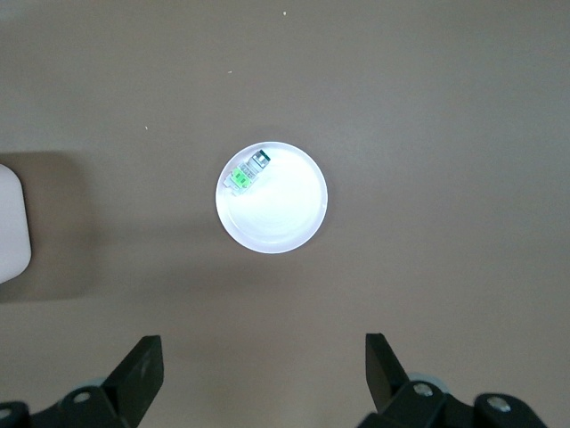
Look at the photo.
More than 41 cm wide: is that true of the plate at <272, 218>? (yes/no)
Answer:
No
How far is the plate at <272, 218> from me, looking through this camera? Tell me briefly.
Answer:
Measured from the camera, the plate at <272, 218> is 58.6 cm away.
